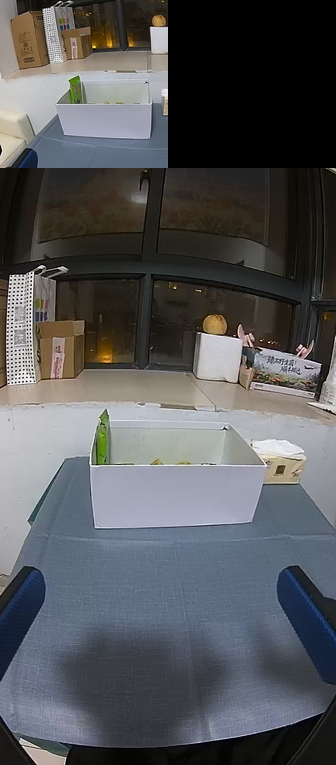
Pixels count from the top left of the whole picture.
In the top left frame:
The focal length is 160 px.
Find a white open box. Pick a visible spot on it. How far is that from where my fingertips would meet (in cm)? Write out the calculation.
Where the fingertips would meet: pixel (103, 147), depth: about 12.9 cm
White open box: pixel (105, 117), depth: about 45.4 cm
Forward = object depth - fingertip depth = 45.4 - 12.9 = 32.5 cm
Right of the fingertips: about 0.8 cm
Down from the fingertips: about 0.3 cm
Distance = sqrt(forward^2 + right^2 + down^2) = sqrt(32.5^2 + 0.8^2 + 0.3^2) = 32.5 cm
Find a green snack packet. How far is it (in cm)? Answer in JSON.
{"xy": [76, 90], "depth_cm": 58.4}
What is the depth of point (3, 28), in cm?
85.4
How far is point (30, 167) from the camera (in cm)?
8.8
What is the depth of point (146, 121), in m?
0.433
